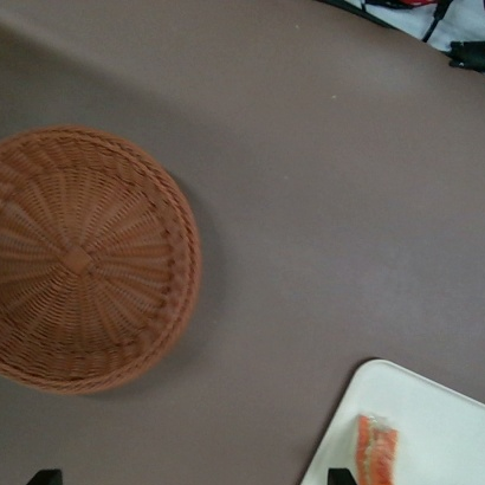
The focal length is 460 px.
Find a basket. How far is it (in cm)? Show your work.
Location: (68, 243)
Edge pixels: (66, 127), (66, 393)
Size in the image = 393 - 127 = 266 px
Actual size: about 29.1 cm
Distance = focal length * actual size / size in the image = 460 * 29.1 / 266 = 50.3 cm
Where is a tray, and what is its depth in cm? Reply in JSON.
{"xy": [480, 473], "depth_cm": 59.5}
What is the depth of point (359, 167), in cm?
56.5
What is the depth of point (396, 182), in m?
0.57
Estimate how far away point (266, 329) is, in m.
0.57
